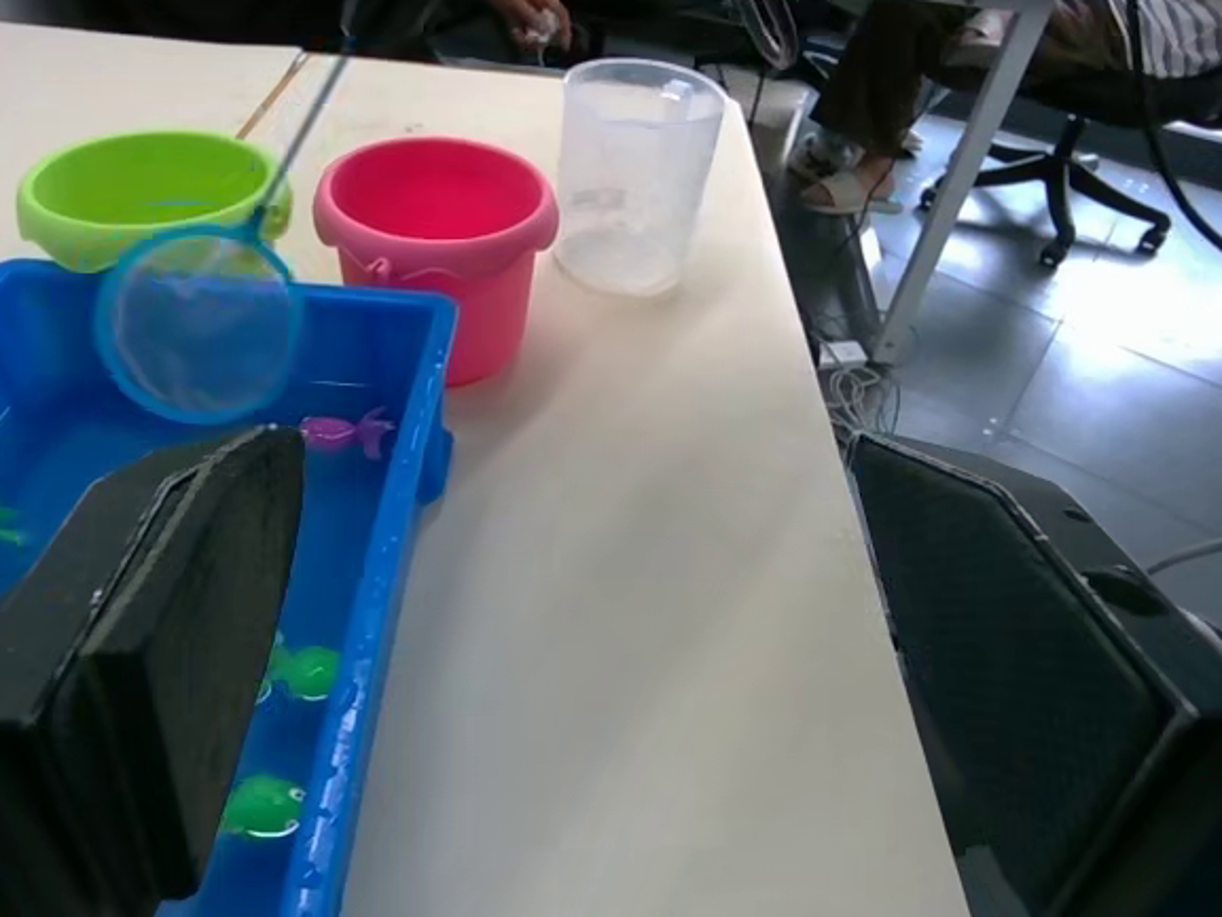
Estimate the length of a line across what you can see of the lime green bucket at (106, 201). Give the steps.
Physical span ≈ 10.6 cm
Edges: (20, 231), (262, 148)
Span in pixels = √((262 − 20)² + (231 − 148)²) = 256 px
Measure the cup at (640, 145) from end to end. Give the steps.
Physical span ≈ 13.9 cm
Edges: (633, 293), (645, 60)
Span in pixels = √((645 − 633)² + (293 − 60)²) = 233 px
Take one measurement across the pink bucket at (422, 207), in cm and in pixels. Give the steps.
Physical span ≈ 11.2 cm
Edges: (362, 149), (526, 309)
Span in pixels = √((526 − 362)² + (309 − 149)²) = 229 px
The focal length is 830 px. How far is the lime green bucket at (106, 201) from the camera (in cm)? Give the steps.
Depth = focal length × physical span / span in pixels = 830 × 10.6 / 256 = 34.4 cm
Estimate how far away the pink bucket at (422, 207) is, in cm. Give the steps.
Depth = focal length × physical span / span in pixels = 830 × 11.2 / 229 = 40.6 cm
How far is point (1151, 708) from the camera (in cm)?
5.8
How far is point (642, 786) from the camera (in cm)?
26.4
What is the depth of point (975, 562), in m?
0.08
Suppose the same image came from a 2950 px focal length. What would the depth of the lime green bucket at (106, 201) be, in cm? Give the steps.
Depth = focal length × physical span / span in pixels = 2950 × 10.6 / 256 = 122.1 cm
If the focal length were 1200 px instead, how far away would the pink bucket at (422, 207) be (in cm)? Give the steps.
Depth = focal length × physical span / span in pixels = 1200 × 11.2 / 229 = 58.7 cm
